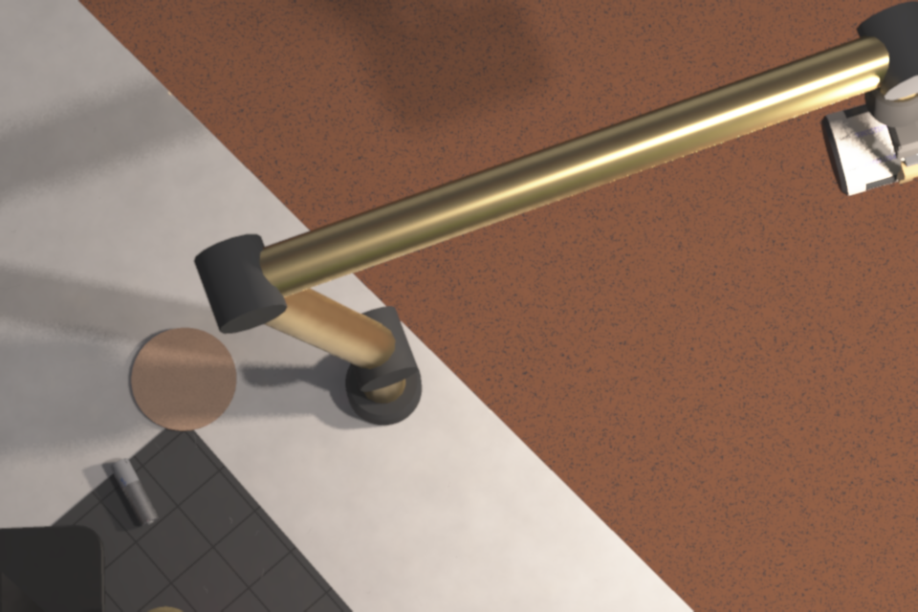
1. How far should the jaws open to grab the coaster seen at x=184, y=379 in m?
0.10 m
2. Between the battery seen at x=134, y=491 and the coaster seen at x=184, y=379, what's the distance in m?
0.12 m
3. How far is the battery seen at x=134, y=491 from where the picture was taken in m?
2.84 m
